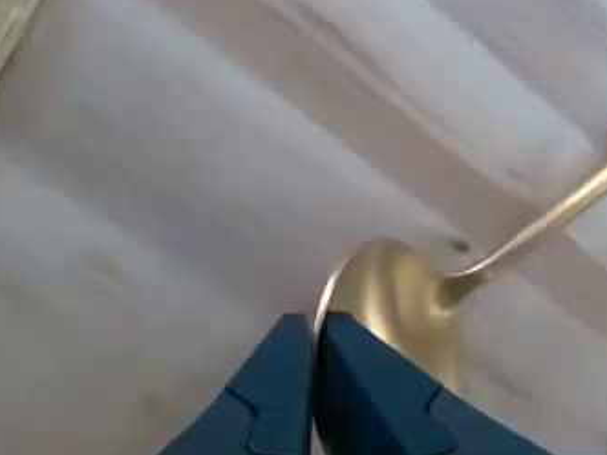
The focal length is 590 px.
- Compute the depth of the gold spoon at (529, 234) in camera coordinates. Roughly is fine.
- 17 cm
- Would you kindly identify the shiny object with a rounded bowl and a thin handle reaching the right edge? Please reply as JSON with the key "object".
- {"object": "spoon"}
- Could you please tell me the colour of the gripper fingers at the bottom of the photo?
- The gripper fingers are dark blue.
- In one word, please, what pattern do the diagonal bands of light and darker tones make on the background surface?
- Stripes
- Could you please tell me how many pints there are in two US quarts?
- Four pints
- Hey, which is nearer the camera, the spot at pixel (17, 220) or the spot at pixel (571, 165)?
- the spot at pixel (17, 220)
